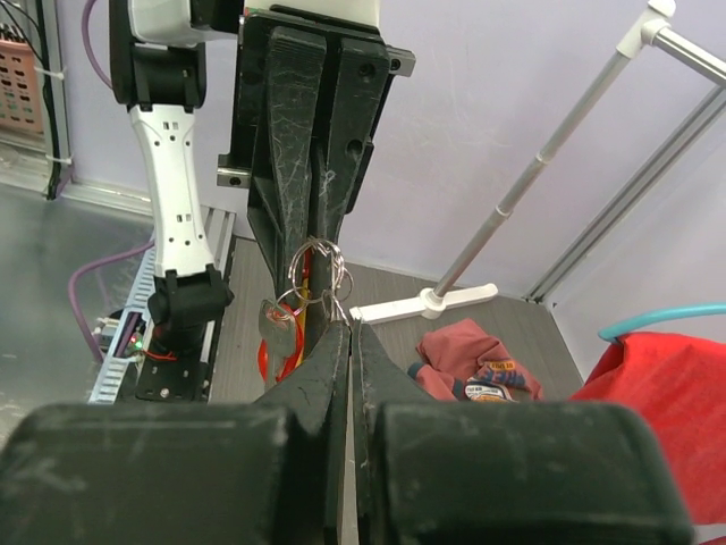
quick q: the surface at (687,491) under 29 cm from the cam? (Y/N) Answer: N
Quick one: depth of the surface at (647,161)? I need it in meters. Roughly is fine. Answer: 0.84 m from the camera.
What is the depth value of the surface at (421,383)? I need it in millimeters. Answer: Maybe 681 mm.
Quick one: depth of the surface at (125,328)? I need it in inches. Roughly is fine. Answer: I'd say 24 in.
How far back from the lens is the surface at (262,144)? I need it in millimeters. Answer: That's 211 mm.
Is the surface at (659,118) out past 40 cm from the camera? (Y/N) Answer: Y
